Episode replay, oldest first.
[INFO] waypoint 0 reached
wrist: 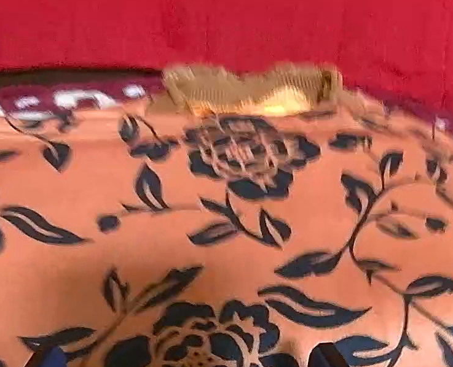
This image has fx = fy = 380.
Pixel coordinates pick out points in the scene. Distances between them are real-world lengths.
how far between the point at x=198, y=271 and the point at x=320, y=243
6 cm or so.

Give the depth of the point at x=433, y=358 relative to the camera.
Its depth is about 13 cm.

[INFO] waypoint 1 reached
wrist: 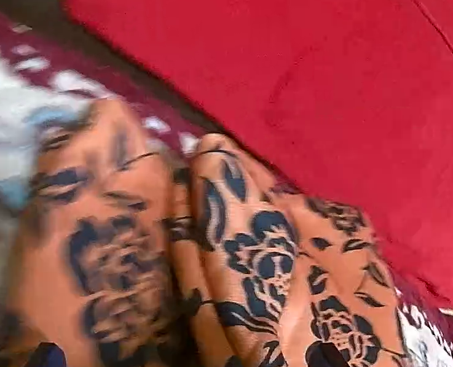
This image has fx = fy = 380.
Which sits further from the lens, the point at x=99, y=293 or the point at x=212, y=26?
The point at x=212, y=26 is the farther one.

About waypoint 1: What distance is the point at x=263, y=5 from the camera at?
Approximately 37 cm.

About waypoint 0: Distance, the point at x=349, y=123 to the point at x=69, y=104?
22 cm or so.

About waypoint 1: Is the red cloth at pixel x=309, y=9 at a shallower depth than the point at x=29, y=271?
No

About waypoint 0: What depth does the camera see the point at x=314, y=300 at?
The point at x=314, y=300 sits about 16 cm away.

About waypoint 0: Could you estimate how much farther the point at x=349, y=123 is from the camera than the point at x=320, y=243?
It's 7 cm deeper.

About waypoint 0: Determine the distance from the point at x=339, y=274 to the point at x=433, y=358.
Approximately 6 cm.

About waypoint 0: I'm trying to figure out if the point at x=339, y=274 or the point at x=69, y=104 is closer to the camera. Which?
That would be the point at x=339, y=274.

